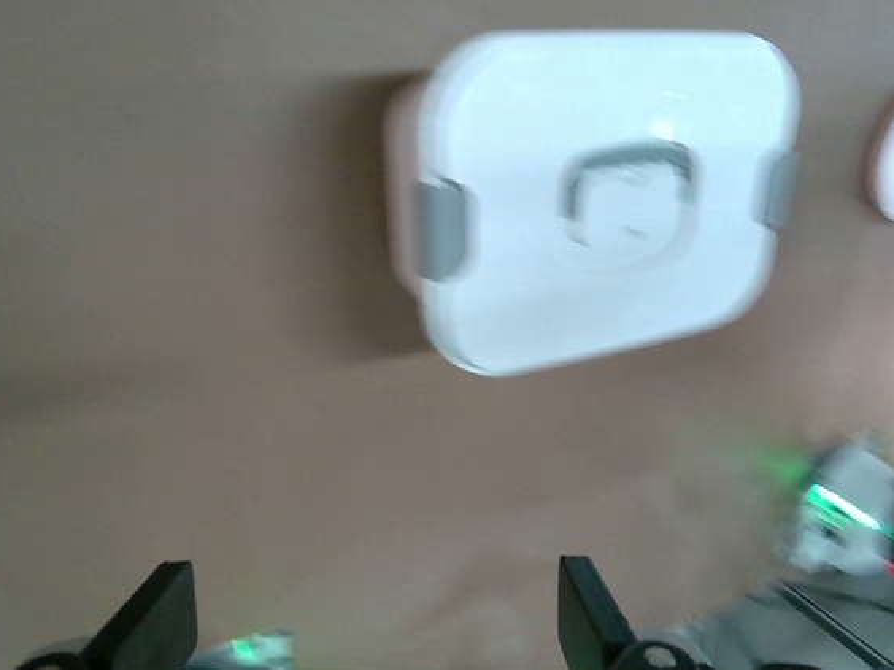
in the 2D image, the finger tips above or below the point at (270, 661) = above
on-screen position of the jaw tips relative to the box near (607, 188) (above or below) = below
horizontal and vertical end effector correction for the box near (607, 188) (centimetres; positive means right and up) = +14.9, +14.6
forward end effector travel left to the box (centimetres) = 30.4
